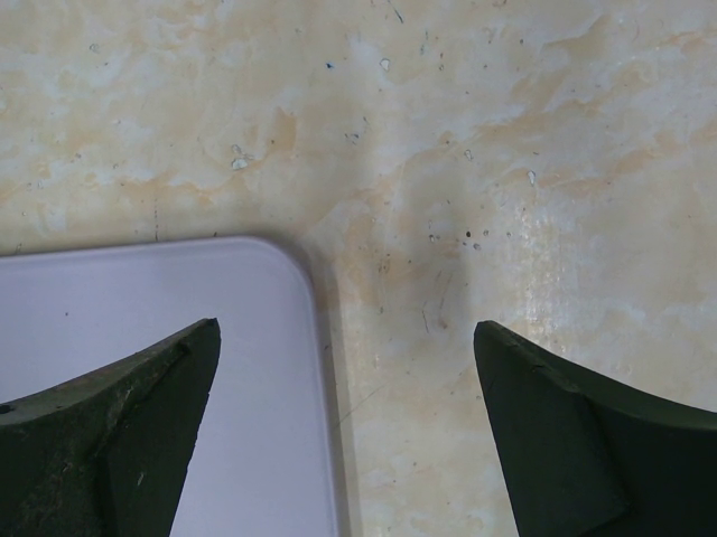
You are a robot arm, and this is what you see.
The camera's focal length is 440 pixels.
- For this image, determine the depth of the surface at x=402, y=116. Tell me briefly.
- 202 mm from the camera.
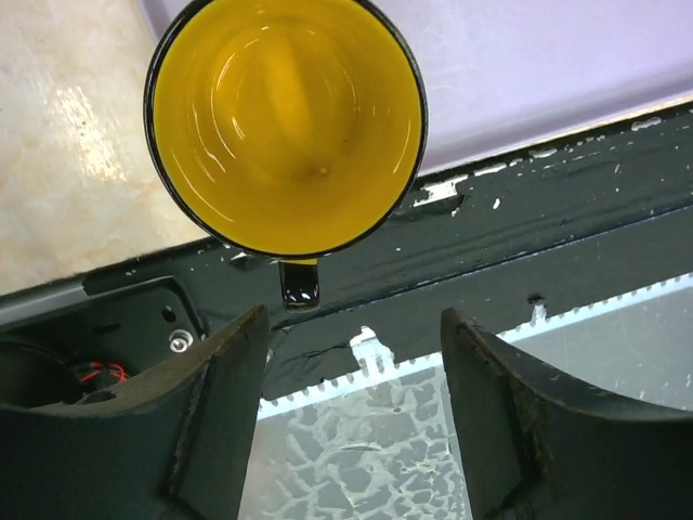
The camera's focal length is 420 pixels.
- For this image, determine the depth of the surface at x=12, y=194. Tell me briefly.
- 207 mm from the camera.
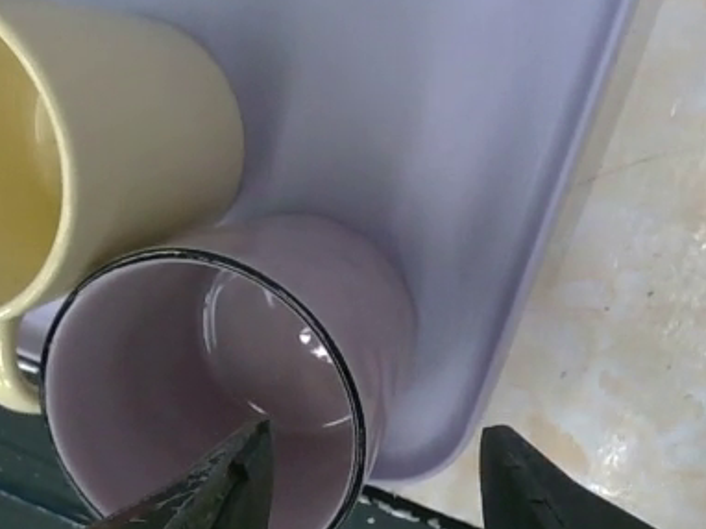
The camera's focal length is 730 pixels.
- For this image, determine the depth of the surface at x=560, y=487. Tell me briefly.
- 101 mm from the camera.
